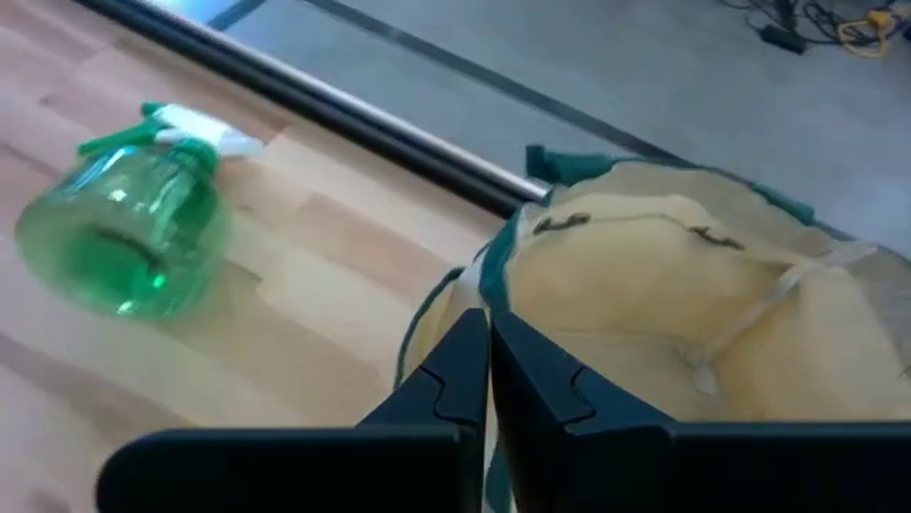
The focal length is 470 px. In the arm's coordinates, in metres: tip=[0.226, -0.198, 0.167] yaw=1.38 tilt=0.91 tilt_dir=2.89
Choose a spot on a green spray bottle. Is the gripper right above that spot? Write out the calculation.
Green spray bottle: at (121, 234)
Where the gripper would land: (447, 448)
Gap right in the image ≈ -0.160 m
Gap up in the image ≈ 0.077 m
Image right, in the arm's axes = (cos(yaw), sin(yaw)) = (cos(1.38), sin(1.38)) = (0.190, 0.982)
Image up, in the arm's axes = (-sin(yaw), cos(yaw)) = (-0.982, 0.190)
Move = gap right * image right + gap up * image up = -0.160 * (0.190, 0.982) + 0.077 * (-0.982, 0.190) = (-0.106, -0.142) m
Goal = tip + move = (0.226, -0.198) + (-0.106, -0.142) = (0.120, -0.340) m
Length of the move = sqrt((-0.106)^2 + (-0.142)^2) = 0.177 m
Lined up (within 0.02 m)? 0.177 >= 0.02, so no
